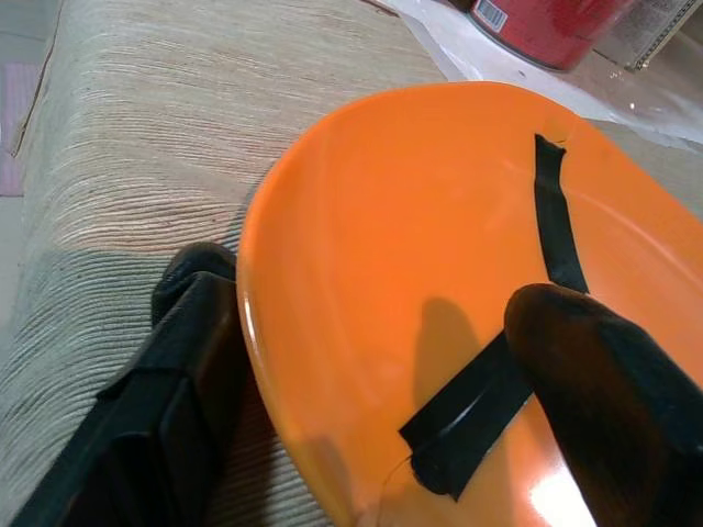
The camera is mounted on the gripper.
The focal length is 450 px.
Q1. What depth does the camera see the point at (135, 329) at? Reply in plain English.
A1. The camera is 0.093 m from the point at (135, 329).

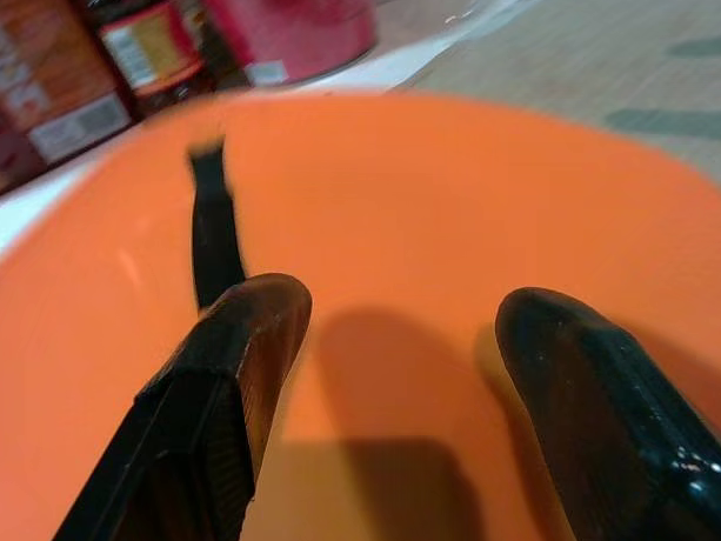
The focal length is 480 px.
Q2. What depth does the camera see the point at (73, 93) at? Reply in plain English.
A2. The camera is 0.341 m from the point at (73, 93).

